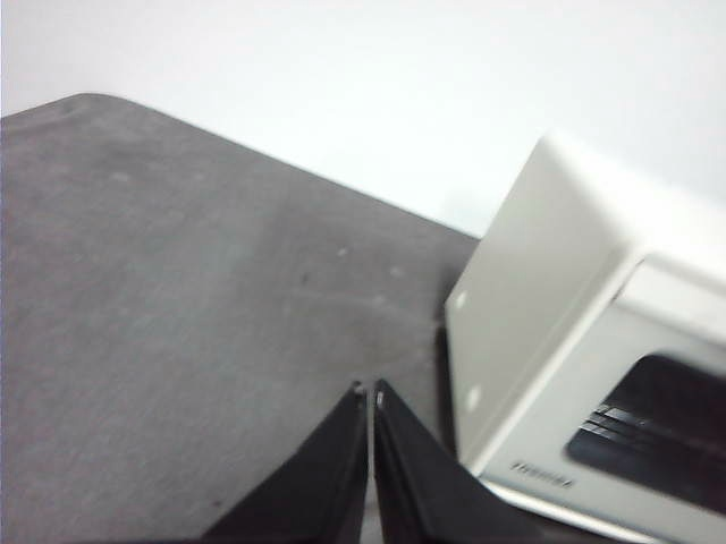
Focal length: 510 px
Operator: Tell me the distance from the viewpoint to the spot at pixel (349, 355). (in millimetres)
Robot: Maybe 424 millimetres.
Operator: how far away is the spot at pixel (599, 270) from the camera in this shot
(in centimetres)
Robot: Close to 25.2 centimetres.
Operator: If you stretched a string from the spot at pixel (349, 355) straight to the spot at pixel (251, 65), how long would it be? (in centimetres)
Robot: Just about 42.8 centimetres.
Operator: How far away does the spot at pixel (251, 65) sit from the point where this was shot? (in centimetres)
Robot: Estimated at 65.7 centimetres.
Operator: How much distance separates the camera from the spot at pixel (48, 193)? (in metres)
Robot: 0.454 metres, roughly.
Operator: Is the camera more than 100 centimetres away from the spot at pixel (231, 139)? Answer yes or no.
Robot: No.
